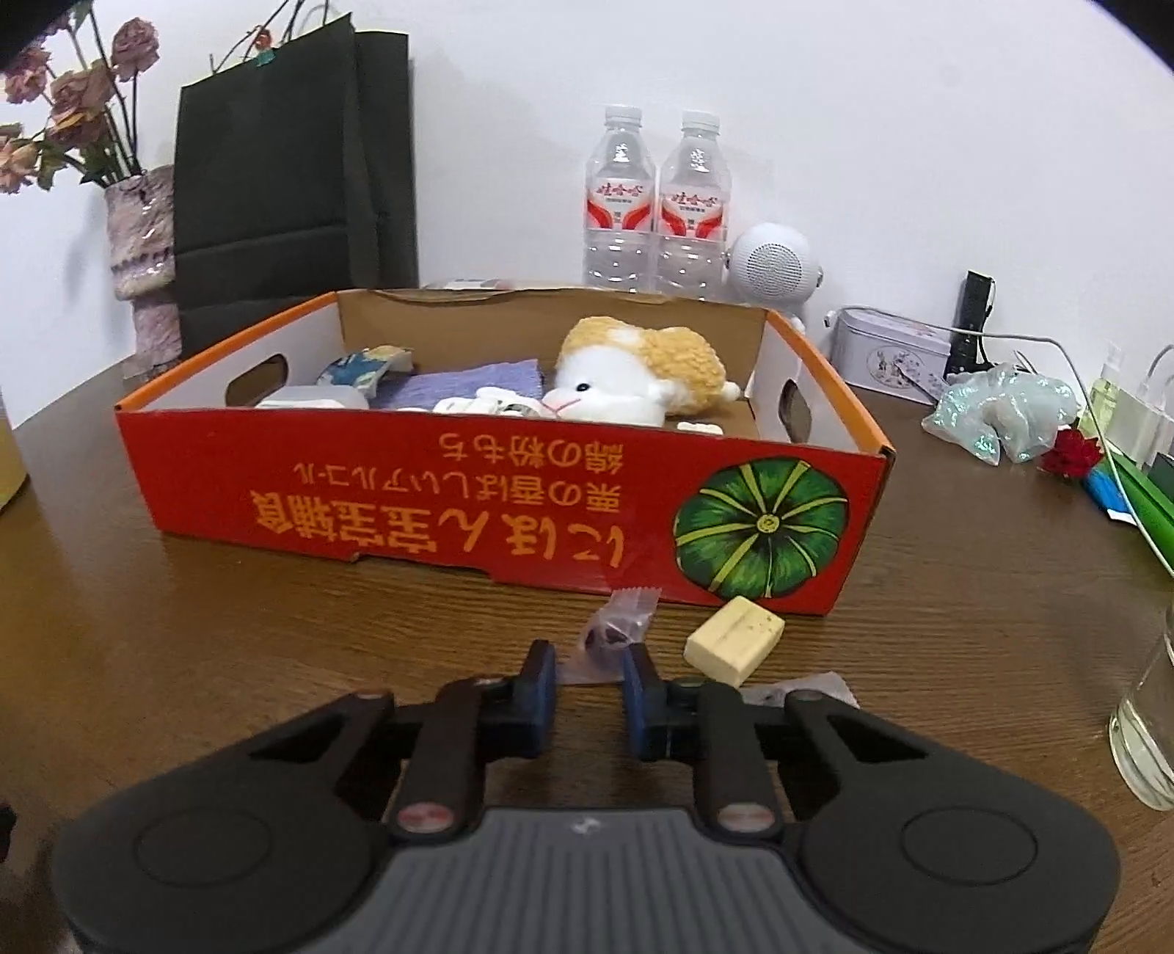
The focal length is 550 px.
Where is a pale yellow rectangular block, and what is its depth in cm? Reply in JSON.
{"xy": [734, 629], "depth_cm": 17.3}
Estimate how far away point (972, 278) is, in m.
0.400
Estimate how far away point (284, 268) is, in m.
0.391
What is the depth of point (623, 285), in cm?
44.4
